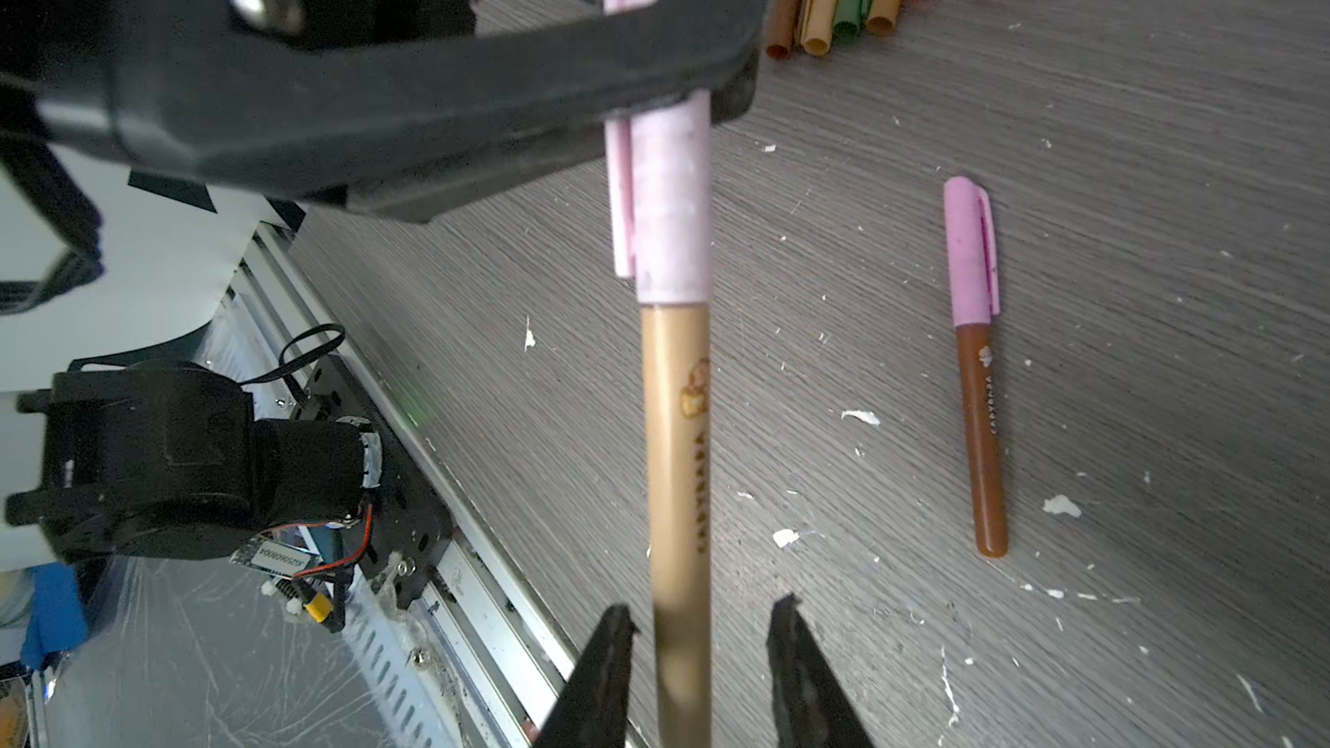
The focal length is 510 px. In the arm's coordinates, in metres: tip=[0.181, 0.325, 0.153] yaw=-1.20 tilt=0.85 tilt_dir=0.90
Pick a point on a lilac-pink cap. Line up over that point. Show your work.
Lilac-pink cap: at (968, 208)
Spot straight below the gripper: (699, 629)
Offset right in the image ≈ 0.052 m
Offset up in the image ≈ 0.122 m
Image right, in the arm's axes = (cos(yaw), sin(yaw)) = (cos(-1.20), sin(-1.20)) = (0.362, -0.932)
Image up, in the arm's axes = (-sin(yaw), cos(yaw)) = (0.932, 0.362)
Move = offset right * image right + offset up * image up = 0.052 * (0.362, -0.932) + 0.122 * (0.932, 0.362) = (0.133, -0.004) m
Target = tip + move = (0.181, 0.325) + (0.133, -0.004) = (0.314, 0.321) m
Distance to move = sqrt(0.133^2 + (-0.004)^2) = 0.133 m
Lined up before the move (within 0.02 m)? 0.133 >= 0.02, so no
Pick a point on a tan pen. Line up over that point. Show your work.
Tan pen: at (661, 141)
Spot straight below the gripper: (699, 629)
Offset right in the image ≈ 0.011 m (measured in the arm's xy plane; from this camera angle, the point appears left of the landing spot)
Offset up in the image ≈ 0.074 m
Image right, in the arm's axes = (cos(yaw), sin(yaw)) = (cos(-1.20), sin(-1.20)) = (0.362, -0.932)
Image up, in the arm's axes = (-sin(yaw), cos(yaw)) = (0.932, 0.362)
Move = offset right * image right + offset up * image up = 0.011 * (0.362, -0.932) + 0.074 * (0.932, 0.362) = (0.073, 0.017) m
Target = tip + move = (0.181, 0.325) + (0.073, 0.017) = (0.254, 0.342) m
Distance to move = sqrt(0.073^2 + 0.017^2) = 0.075 m
Lined up before the move (within 0.02 m)? 0.075 >= 0.02, so no
